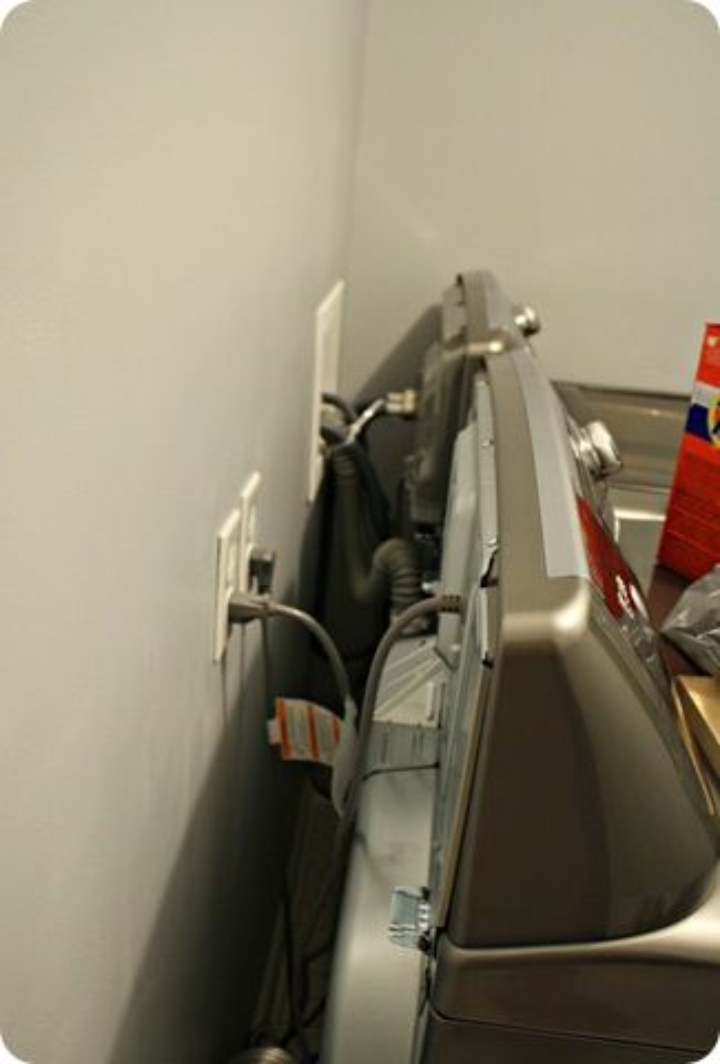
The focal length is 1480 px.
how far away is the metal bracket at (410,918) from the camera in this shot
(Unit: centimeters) The metal bracket at (410,918) sits about 107 cm away.
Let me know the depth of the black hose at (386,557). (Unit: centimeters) I'd estimate 170 cm.
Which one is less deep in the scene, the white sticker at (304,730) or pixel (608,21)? The white sticker at (304,730) is nearer the lens.
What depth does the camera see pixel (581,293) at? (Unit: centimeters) Roughly 202 cm from the viewpoint.
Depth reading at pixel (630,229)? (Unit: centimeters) 197 cm or so.
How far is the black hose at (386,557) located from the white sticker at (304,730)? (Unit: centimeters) Just about 32 cm.
